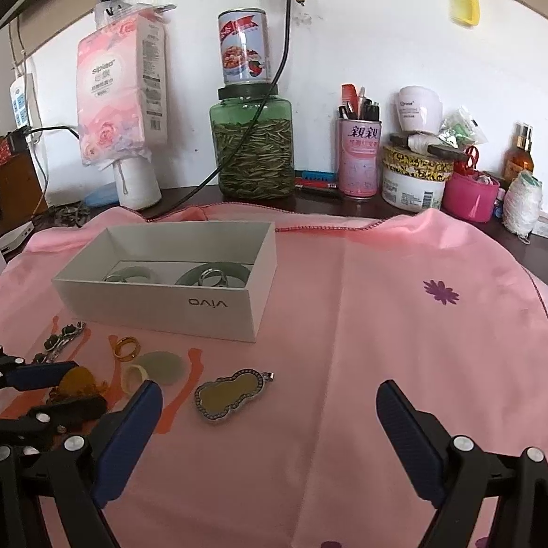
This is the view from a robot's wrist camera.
how long the pendant at pixel (231,396) is, in cm? The overall length of the pendant at pixel (231,396) works out to 4.3 cm.
What is the depth value of the pink tub at pixel (470,195), in cm? From the lens, the pink tub at pixel (470,195) is about 31.7 cm away.
What's nearer the camera in this picture, the white bottle at pixel (135,181) or the pendant at pixel (231,396)? Between the white bottle at pixel (135,181) and the pendant at pixel (231,396), the one more in the foreground is the pendant.
